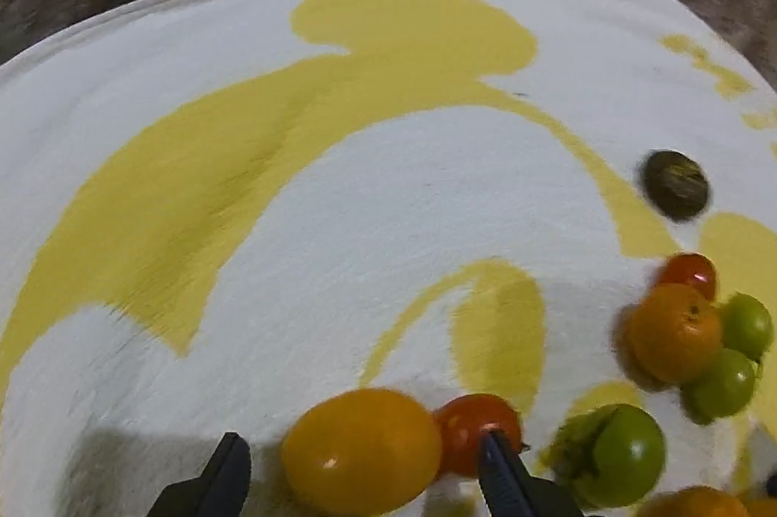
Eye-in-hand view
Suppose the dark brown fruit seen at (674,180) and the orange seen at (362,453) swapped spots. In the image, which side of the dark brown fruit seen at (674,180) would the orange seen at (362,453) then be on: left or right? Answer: right
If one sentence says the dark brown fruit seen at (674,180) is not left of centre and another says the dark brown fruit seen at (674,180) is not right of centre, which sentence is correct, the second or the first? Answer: the first
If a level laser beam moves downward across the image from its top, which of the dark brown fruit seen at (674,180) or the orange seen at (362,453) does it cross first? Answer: the dark brown fruit
